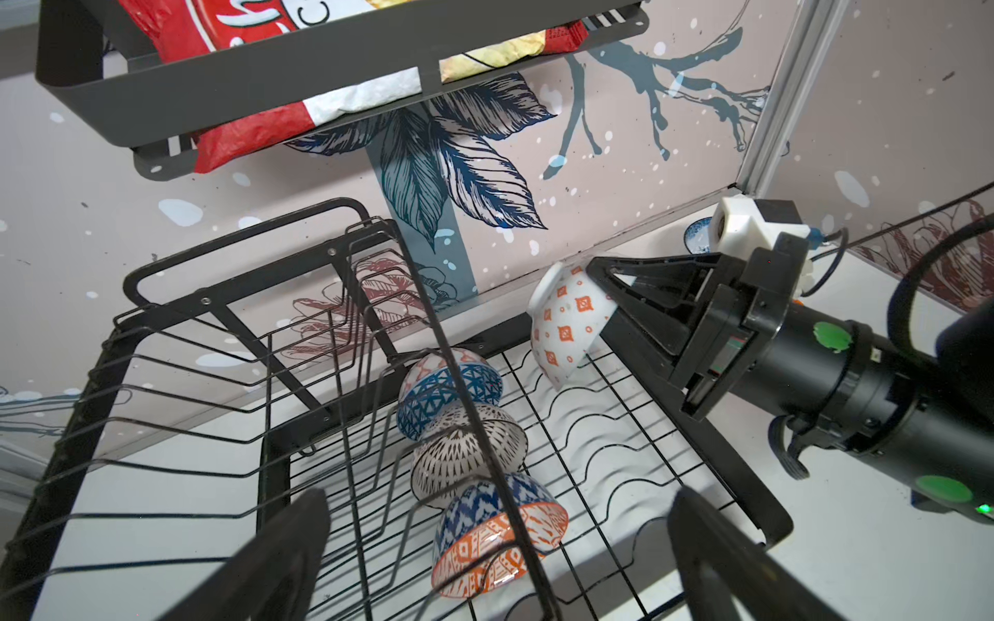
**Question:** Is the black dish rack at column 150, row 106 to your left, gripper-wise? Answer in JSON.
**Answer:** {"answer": true}

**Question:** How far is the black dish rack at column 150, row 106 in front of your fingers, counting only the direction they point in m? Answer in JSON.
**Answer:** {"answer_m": 0.153}

